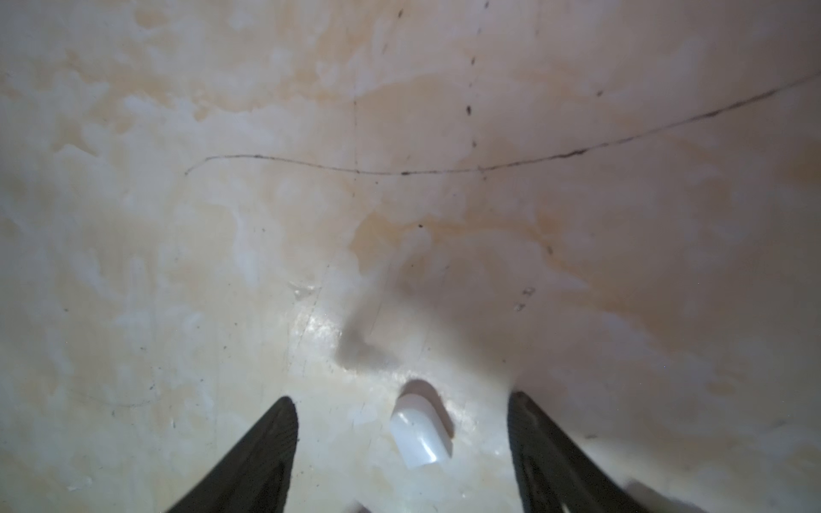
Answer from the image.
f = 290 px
Prompt: What's the z-distance of the small white cap at (418, 432) from the camera (centimeters)?
Response: 10.2 cm

Prompt: how much to nudge the hand left or right for the small white cap at (418, 432)
(Unit: centimeters)
Response: 0.6 cm right

Prompt: Which way in the onboard image, up or down, gets the tool pointing at the small white cap at (418, 432)?
Response: down

